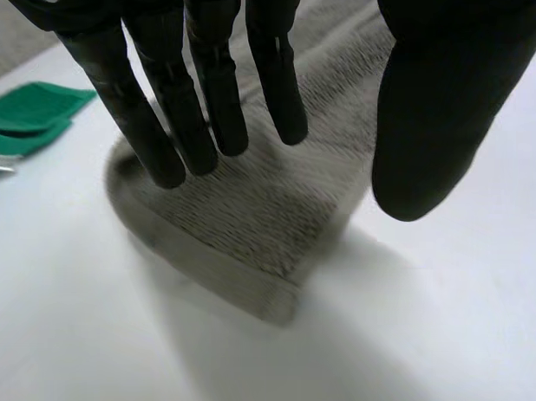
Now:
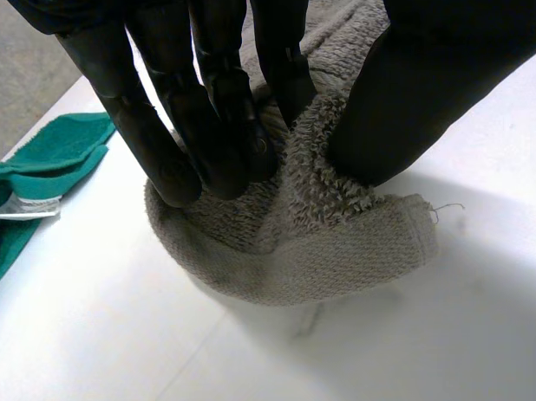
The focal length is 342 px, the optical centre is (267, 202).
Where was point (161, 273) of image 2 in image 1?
[96, 231]
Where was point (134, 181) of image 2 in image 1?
[89, 156]
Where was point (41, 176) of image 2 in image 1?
[5, 135]
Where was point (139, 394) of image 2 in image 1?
[61, 311]
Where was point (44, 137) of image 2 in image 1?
[12, 98]
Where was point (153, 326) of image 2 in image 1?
[82, 267]
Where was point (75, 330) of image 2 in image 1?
[17, 264]
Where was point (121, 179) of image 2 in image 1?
[79, 152]
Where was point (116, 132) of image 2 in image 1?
[82, 110]
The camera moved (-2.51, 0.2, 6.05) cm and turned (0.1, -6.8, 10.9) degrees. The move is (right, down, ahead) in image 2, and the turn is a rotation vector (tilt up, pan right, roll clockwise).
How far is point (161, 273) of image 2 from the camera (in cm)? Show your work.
Match in image 1: (96, 231)
Lens distortion: small
Corrected for the turn = (96, 231) rotated by (-0.1, 6.8, -10.9) degrees = (152, 257)
Disparity in y = 257 - 273 = -16 px
Pixels from centre = 257 - 202 = 55 px
Depth = (focal length * move down - pixels from centre * move ahead) / disparity = (342 * 0.2 - 55 * 6.05) / (-16) = (68.4 - 332.75) / (-16) = -264.35 / (-16) = 16.5 cm
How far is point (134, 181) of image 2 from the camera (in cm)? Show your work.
Match in image 1: (89, 156)
Lens distortion: small
Corrected for the turn = (89, 156) rotated by (-0.1, 6.8, -10.9) degrees = (133, 188)
Disparity in y = 188 - 181 = 7 px, too small to triangulate
Depth: about 23.2 cm
